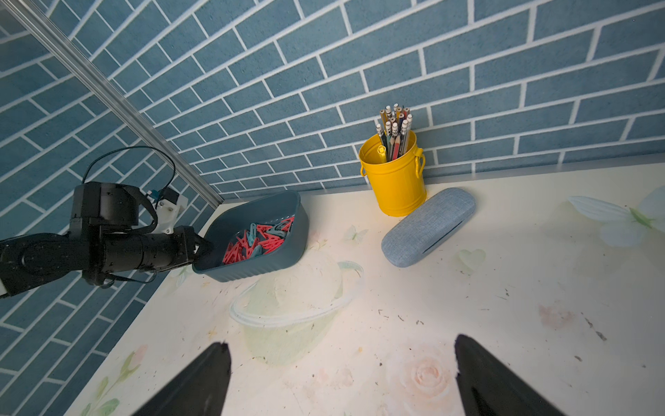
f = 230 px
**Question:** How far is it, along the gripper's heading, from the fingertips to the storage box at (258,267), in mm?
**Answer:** 314

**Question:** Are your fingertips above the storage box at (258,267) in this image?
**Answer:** no

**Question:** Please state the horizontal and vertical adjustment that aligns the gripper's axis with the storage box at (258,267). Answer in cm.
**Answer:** left by 15.7, down by 21.0

